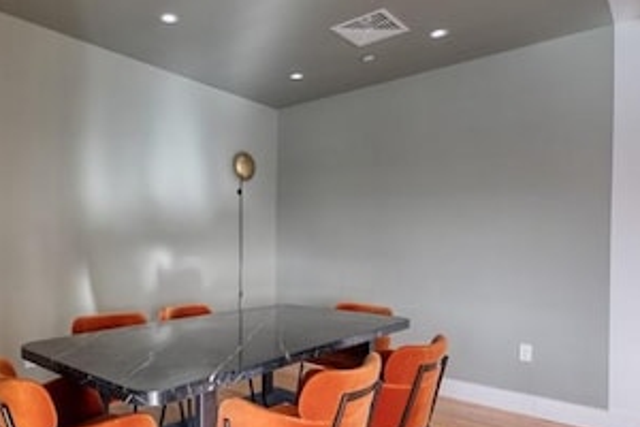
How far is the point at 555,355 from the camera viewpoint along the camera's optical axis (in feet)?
11.7

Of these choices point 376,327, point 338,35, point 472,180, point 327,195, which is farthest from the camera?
point 327,195

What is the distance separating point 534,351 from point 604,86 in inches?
73.4

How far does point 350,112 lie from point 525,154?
1.55 m

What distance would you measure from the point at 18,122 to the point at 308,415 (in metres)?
2.59

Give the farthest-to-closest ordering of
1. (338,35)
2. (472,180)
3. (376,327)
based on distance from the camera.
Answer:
1. (472,180)
2. (338,35)
3. (376,327)

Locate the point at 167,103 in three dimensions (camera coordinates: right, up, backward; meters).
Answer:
(-1.36, 0.92, -3.82)

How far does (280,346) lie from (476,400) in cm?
246

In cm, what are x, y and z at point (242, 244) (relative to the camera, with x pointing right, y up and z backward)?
(-86, -34, -458)

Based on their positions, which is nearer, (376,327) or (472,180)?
(376,327)

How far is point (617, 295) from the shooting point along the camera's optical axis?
342cm

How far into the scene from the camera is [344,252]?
14.8ft

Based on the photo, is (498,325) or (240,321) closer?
(240,321)

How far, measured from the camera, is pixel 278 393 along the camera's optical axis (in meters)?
3.58

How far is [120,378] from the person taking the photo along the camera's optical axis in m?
1.41

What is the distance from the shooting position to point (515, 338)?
12.2 feet

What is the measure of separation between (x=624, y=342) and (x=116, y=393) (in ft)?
10.7

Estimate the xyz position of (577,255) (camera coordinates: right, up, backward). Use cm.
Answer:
(168, -32, -357)

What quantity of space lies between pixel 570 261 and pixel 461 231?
0.74m

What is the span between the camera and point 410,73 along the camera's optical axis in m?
4.22

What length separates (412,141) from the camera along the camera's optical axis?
4.24 m

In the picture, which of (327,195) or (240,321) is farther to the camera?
(327,195)

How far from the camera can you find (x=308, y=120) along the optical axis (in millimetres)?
4868
